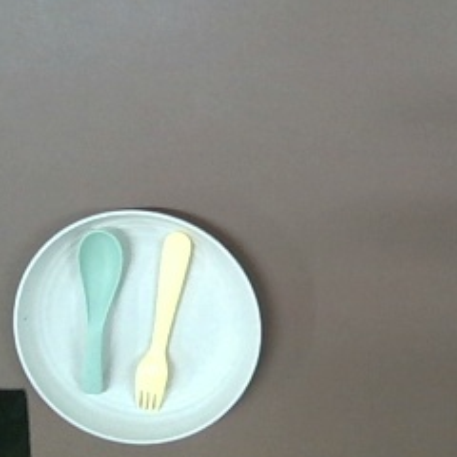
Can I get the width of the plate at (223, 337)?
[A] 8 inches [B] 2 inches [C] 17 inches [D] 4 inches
[A]
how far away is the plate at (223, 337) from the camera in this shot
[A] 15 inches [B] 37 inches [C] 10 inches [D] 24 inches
[D]
